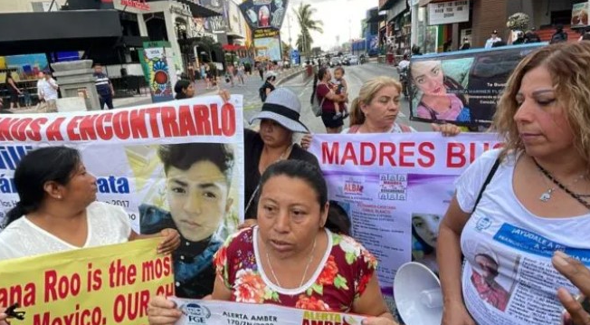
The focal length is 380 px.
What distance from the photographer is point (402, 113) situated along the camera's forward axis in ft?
34.6

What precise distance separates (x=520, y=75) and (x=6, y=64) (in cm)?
3284

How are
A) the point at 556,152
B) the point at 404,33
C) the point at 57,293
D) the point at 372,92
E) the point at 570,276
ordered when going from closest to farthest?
1. the point at 570,276
2. the point at 556,152
3. the point at 57,293
4. the point at 372,92
5. the point at 404,33

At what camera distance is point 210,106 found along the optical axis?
8.09ft

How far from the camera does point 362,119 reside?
359 cm

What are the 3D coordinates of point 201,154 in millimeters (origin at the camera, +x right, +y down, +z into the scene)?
(-617, -54, 2482)

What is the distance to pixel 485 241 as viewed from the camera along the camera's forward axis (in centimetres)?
142

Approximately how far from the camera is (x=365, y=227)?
2.71 meters

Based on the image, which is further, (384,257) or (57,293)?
(384,257)

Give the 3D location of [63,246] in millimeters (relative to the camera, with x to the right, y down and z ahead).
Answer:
(-1113, 404, 1809)

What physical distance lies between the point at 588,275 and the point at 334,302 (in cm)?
84

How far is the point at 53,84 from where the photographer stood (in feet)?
43.7

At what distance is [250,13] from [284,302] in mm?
54525

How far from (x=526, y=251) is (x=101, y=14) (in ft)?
26.6

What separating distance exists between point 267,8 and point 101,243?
54.0 metres

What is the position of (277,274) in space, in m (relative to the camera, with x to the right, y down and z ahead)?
(-0.07, 0.45, 1.55)

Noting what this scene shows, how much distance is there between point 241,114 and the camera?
2.45m

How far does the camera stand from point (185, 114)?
2.47 m

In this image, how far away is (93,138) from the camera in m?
2.51

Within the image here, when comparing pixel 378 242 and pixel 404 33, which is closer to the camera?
pixel 378 242

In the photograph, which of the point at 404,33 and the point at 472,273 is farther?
the point at 404,33

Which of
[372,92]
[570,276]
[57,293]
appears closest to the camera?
[570,276]

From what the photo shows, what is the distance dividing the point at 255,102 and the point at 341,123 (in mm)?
9753
